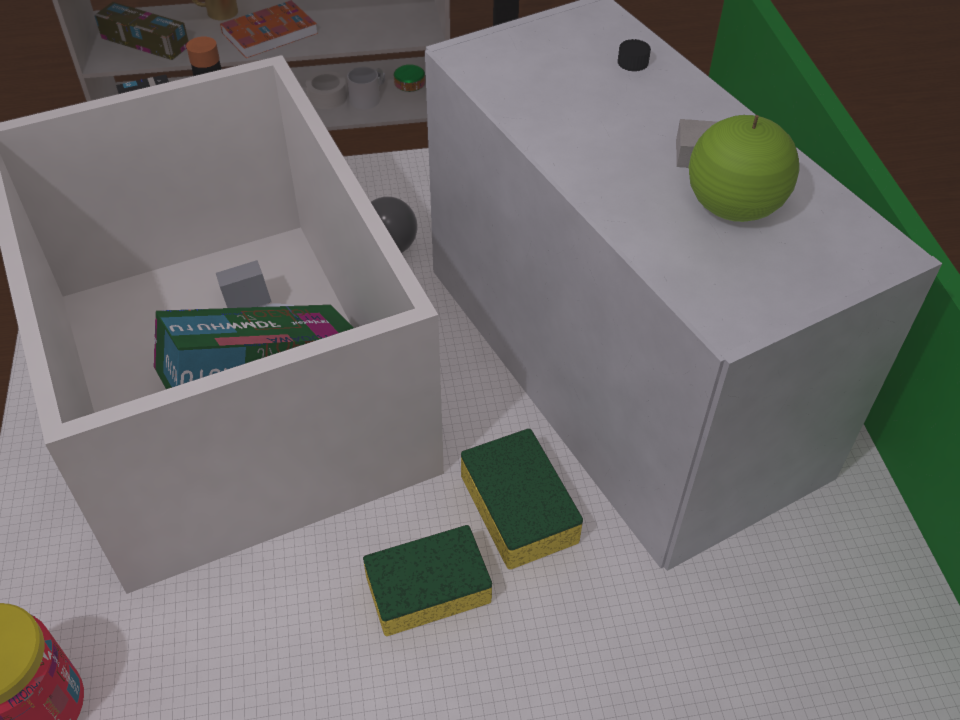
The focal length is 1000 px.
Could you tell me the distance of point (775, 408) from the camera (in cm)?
76.5

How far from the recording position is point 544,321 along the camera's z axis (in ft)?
2.987

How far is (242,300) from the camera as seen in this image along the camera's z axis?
3.439ft

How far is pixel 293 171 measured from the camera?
1099 millimetres

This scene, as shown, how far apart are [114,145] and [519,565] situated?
1.876ft

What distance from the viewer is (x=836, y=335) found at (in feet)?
2.397

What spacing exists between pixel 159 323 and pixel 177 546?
0.670 feet

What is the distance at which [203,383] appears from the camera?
74.0 cm

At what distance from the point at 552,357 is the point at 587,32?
30.7cm

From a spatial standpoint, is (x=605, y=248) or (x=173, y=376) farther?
(x=173, y=376)

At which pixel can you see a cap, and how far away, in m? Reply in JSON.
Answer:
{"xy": [634, 55], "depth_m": 0.889}

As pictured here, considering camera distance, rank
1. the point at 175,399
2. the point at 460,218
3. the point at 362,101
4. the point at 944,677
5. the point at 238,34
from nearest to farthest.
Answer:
the point at 175,399
the point at 944,677
the point at 460,218
the point at 238,34
the point at 362,101

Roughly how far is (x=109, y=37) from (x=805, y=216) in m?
2.175

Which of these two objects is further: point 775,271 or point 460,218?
point 460,218

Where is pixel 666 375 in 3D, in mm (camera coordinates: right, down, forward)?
(139, 12, 749)

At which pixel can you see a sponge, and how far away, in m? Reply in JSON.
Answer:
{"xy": [427, 580], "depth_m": 0.842}

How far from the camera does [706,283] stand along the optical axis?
2.377ft

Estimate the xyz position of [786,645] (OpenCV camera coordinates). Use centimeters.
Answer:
(25.8, 24.0, 84.3)

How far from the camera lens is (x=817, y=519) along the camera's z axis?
3.030 ft
